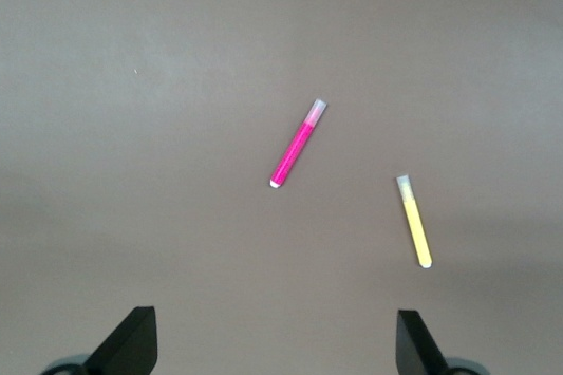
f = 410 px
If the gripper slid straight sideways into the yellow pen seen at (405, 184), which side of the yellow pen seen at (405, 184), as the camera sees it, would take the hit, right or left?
Left.
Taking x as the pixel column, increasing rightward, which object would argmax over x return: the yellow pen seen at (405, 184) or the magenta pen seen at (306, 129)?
The yellow pen.
